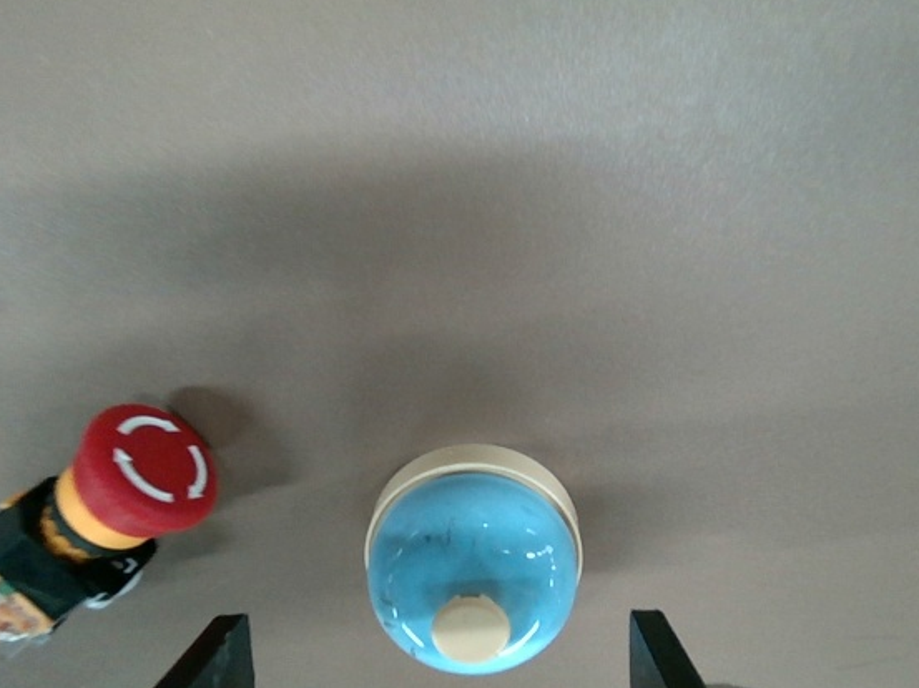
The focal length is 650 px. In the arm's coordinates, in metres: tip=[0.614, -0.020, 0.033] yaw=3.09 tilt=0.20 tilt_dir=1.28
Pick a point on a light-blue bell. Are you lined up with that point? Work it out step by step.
Light-blue bell: pixel (472, 552)
Going straight down, the gripper lands at: (440, 623)
Offset right in the picture ≈ 0.009 m
Offset up in the picture ≈ 0.018 m
Picture right, in the arm's axes = (cos(yaw), sin(yaw)) = (cos(3.09), sin(3.09)) = (-0.999, 0.052)
Picture up, in the arm's axes = (-sin(yaw), cos(yaw)) = (-0.052, -0.999)
Move = offset right × picture right + offset up × picture up = 0.009 × (-0.999, 0.052) + 0.018 × (-0.052, -0.999) = (-0.010, -0.018) m
Goal = tip + move = (0.614, -0.020) + (-0.010, -0.018) = (0.604, -0.038) m
Distance to move = √((-0.010)² + (-0.018)²) = 0.021 m
Lined up (within 0.02 m)? 0.021 ≥ 0.02, so no
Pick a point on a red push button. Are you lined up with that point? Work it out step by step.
Red push button: pixel (143, 474)
Going straight down, the gripper lands at: (440, 623)
Offset right in the picture ≈ -0.076 m
Offset up in the picture ≈ 0.036 m
Picture right, in the arm's axes = (cos(yaw), sin(yaw)) = (cos(3.09), sin(3.09)) = (-0.999, 0.052)
Picture up, in the arm's axes = (-sin(yaw), cos(yaw)) = (-0.052, -0.999)
Move = offset right × picture right + offset up × picture up = -0.076 × (-0.999, 0.052) + 0.036 × (-0.052, -0.999) = (0.074, -0.040) m
Goal = tip + move = (0.614, -0.020) + (0.074, -0.040) = (0.688, -0.060) m
Distance to move = √(0.074² + (-0.040)²) = 0.084 m
Lined up (within 0.02 m)? 0.084 ≥ 0.02, so no
